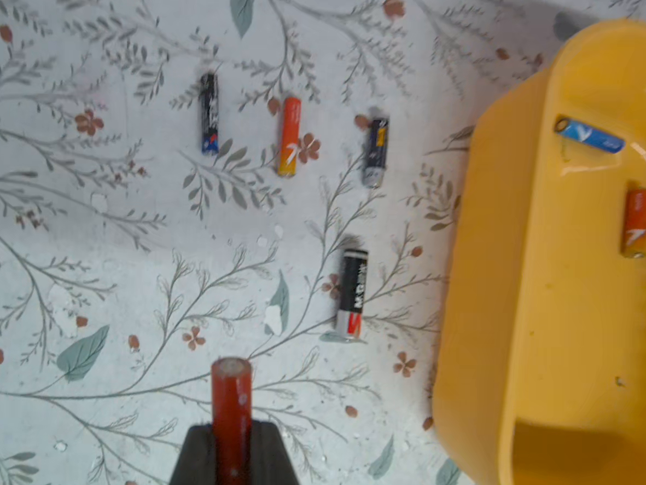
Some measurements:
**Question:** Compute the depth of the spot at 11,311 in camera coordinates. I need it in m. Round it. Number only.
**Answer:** 0.16

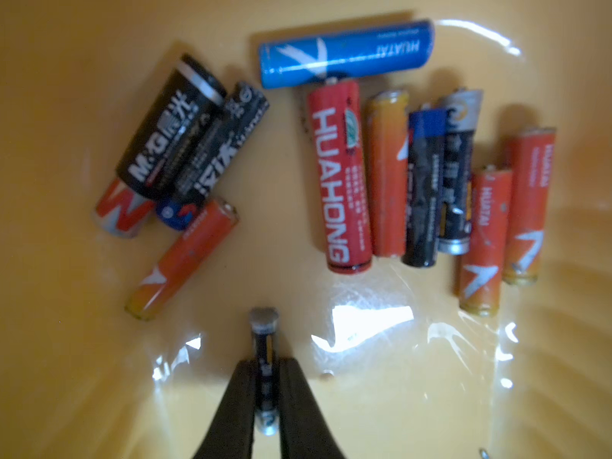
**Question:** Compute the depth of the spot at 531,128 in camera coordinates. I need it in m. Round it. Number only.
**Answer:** 0.08

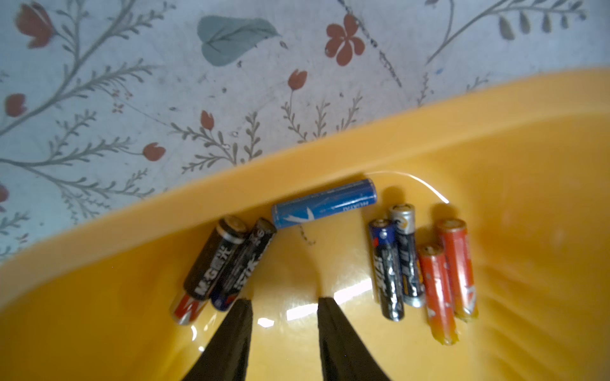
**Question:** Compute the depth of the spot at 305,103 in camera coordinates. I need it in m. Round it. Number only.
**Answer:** 0.09

